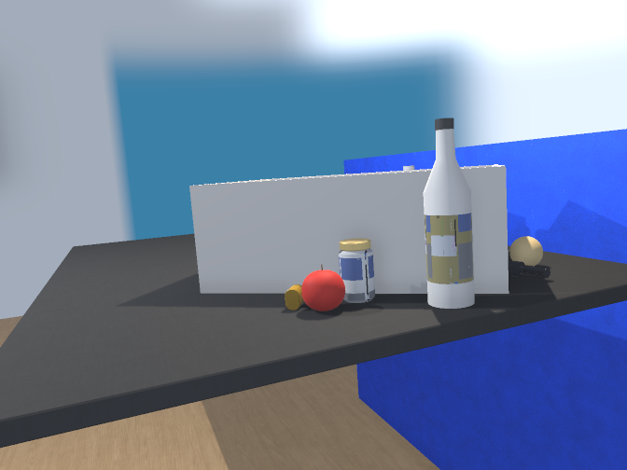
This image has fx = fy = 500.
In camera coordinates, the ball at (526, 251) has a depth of 101.2 centimeters.
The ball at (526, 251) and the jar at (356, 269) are 39.7 centimeters apart.
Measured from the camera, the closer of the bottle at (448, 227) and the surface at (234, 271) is the bottle at (448, 227).
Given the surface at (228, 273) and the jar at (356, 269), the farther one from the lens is the surface at (228, 273).
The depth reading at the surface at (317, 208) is 93.8 centimeters.
